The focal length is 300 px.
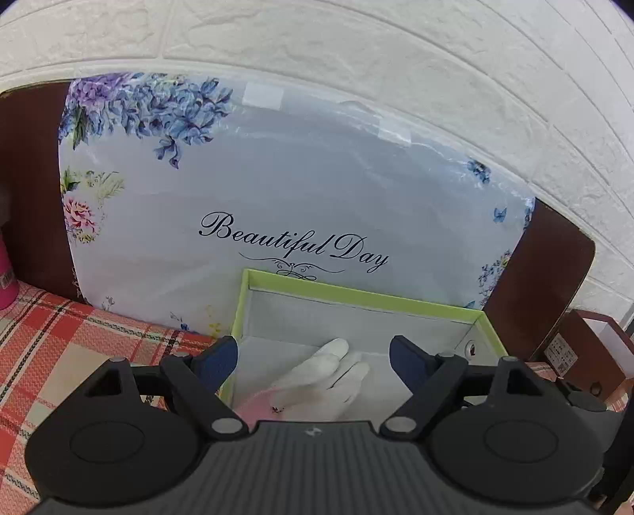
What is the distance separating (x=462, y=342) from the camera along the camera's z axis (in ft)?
1.08

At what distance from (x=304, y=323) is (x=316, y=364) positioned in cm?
4.7

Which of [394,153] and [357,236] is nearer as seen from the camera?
[394,153]

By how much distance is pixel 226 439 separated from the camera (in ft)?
0.18

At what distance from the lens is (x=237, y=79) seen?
190mm

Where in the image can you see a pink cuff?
(256, 409)

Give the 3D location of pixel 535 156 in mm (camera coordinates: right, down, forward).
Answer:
(251, -126, 243)

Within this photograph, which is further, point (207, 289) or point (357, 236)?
point (207, 289)

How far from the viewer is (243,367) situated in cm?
28.1

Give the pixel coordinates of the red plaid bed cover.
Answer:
(59,348)

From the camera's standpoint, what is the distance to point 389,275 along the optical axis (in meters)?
0.28

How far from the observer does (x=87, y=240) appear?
235 mm

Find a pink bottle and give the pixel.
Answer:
(6, 277)

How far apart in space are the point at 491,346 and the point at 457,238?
0.13 meters

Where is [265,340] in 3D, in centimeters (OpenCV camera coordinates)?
(-5.2, 8.0, 31.4)

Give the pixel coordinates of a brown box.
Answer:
(582, 348)

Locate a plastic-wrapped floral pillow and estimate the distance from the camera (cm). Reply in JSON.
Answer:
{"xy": [277, 190], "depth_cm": 23.1}

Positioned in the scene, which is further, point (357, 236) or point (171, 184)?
point (357, 236)

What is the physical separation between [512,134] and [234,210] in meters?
0.29

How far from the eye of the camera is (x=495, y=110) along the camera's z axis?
218 millimetres

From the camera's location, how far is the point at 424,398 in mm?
70
